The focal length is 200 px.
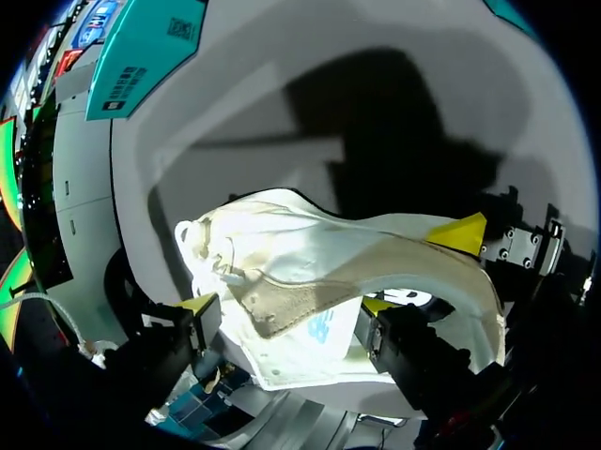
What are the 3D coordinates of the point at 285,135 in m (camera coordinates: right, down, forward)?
(-0.006, -0.079, 0.167)

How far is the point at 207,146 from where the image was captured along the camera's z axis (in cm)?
21.8

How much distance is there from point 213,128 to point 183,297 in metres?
0.360

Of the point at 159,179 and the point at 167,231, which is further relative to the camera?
the point at 167,231

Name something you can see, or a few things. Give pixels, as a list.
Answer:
- sneaker [300, 272]

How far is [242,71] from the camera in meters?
0.167

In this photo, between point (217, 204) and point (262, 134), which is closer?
point (262, 134)

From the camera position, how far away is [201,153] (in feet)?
0.737

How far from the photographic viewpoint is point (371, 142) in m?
0.135

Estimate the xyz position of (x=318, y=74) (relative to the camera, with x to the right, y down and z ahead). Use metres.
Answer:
(0.023, -0.129, 0.135)

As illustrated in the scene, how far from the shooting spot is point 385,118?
12.4cm

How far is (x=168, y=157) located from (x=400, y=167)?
0.323 m

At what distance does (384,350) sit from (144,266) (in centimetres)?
66.9

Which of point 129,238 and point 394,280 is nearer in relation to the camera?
point 394,280

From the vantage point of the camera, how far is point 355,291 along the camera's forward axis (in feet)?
0.244

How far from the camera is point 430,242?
9.4 centimetres

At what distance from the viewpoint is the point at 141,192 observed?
36.2 centimetres

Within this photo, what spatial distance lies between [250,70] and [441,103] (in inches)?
7.32
